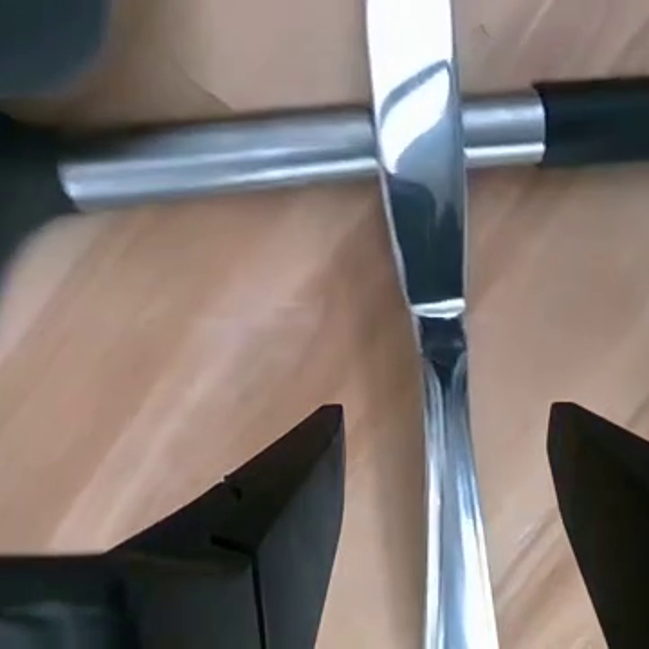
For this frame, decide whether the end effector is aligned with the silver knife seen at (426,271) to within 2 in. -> yes
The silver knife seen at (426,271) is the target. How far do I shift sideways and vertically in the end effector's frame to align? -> Go 0.5 cm to the left and 2.1 cm up.
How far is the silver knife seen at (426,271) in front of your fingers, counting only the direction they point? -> It's 3.1 cm.
